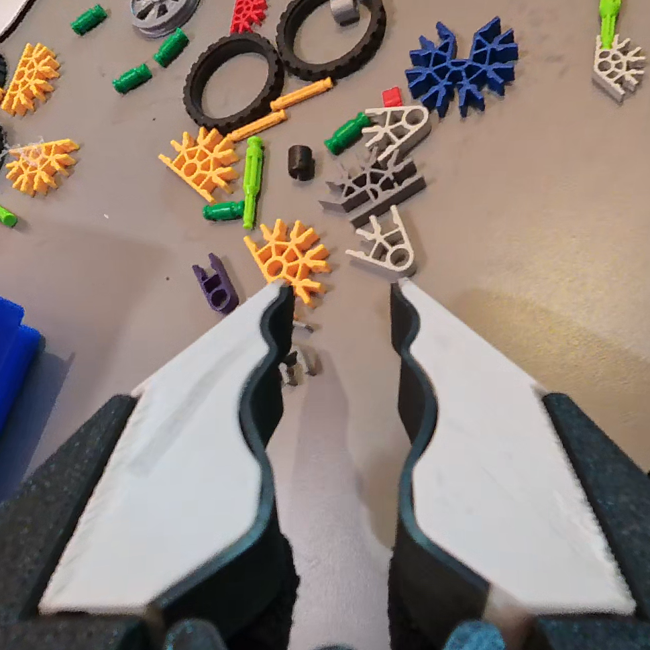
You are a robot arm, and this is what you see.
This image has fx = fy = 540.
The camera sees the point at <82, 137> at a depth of 0.26 m.
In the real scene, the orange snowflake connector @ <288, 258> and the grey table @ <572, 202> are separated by 0.09 m, point to point.
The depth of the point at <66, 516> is 0.07 m.
